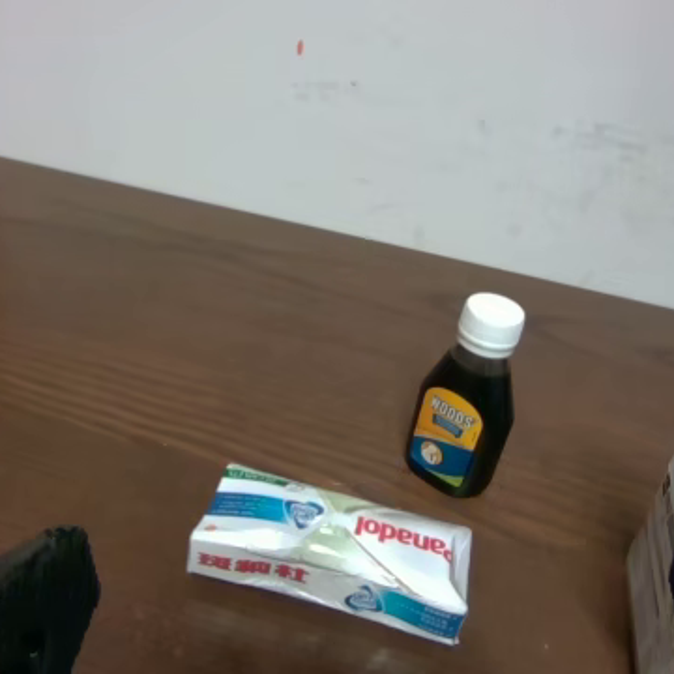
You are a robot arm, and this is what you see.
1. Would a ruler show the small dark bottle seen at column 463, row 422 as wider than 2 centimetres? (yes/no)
yes
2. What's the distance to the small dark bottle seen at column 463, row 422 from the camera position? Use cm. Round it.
31 centimetres from the camera.
